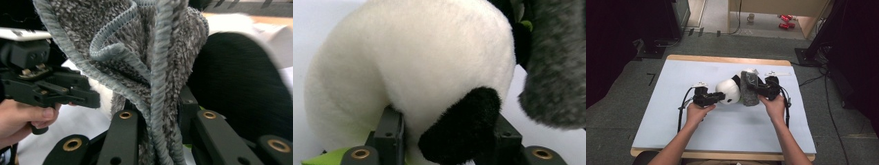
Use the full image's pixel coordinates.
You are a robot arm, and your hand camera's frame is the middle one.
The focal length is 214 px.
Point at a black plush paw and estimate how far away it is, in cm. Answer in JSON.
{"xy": [462, 131], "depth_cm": 8.0}
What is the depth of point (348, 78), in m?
0.095
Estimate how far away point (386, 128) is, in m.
0.080
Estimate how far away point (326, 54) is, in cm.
9.6
